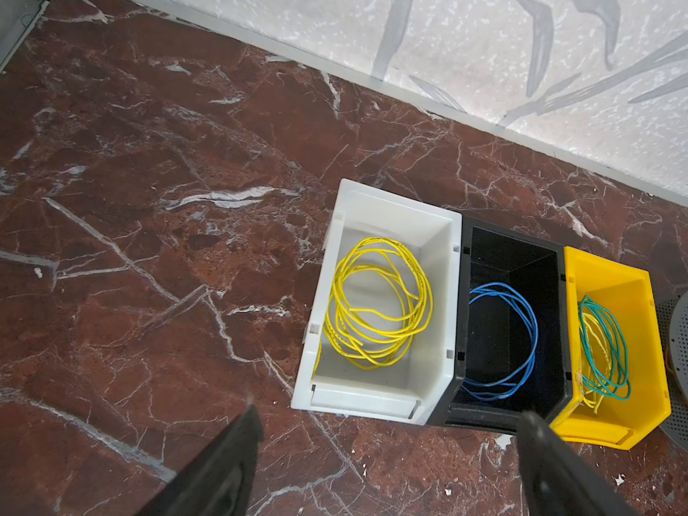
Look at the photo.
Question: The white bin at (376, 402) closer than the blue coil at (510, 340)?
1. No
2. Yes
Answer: 2.

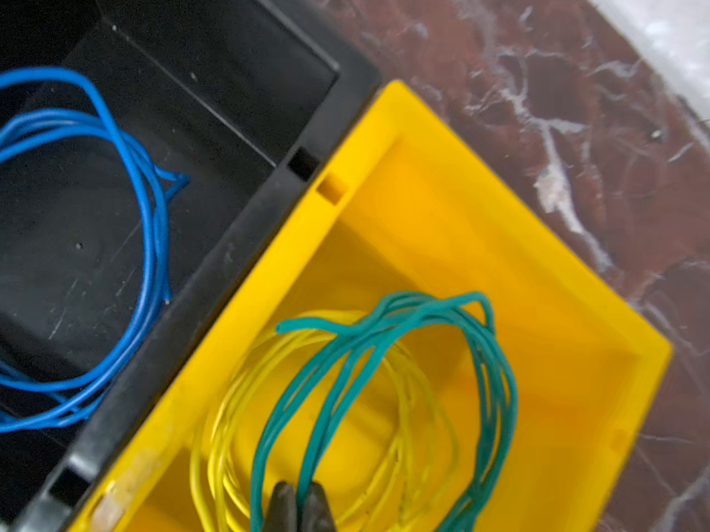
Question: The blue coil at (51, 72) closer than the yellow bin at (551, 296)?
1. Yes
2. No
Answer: 1.

